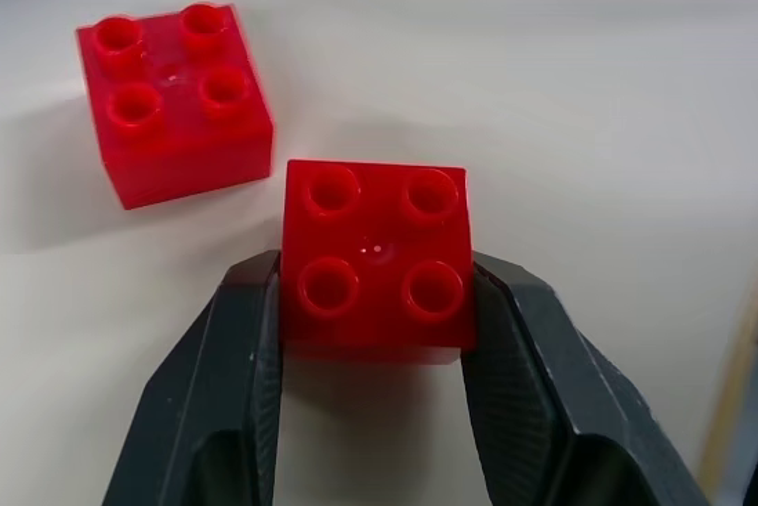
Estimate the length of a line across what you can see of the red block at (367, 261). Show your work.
Actual size ≈ 3.3 cm
Opposite edges: (281, 258), (473, 265)
Apparent size = √((473 − 281)² + (265 − 258)²) = 192 px
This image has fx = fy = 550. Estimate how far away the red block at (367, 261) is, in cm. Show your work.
Distance from the camera = focal length × actual size / apparent size = 550 × 3.3 / 192 = 9.5 cm
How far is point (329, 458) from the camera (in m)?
0.09
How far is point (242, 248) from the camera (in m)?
0.11
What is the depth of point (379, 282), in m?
0.09
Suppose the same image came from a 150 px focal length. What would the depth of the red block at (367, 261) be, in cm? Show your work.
Distance from the camera = focal length × actual size / apparent size = 150 × 3.3 / 192 = 2.6 cm
